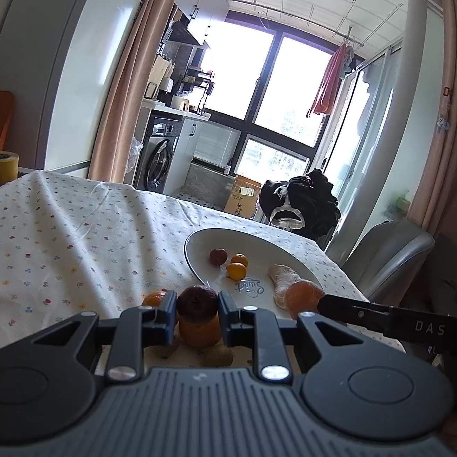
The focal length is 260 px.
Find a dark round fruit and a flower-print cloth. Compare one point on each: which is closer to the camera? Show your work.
Dark round fruit: pixel (198, 302), depth ≈ 13.3 cm
Flower-print cloth: pixel (52, 246), depth ≈ 29.4 cm
Comparison: 13.3 < 29.4
Answer: dark round fruit
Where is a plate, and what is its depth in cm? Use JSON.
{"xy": [255, 291], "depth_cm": 35.3}
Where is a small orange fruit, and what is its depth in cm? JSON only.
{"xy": [235, 270], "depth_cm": 35.7}
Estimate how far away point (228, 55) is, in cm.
249.1
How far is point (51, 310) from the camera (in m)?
0.22
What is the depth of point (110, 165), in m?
1.24
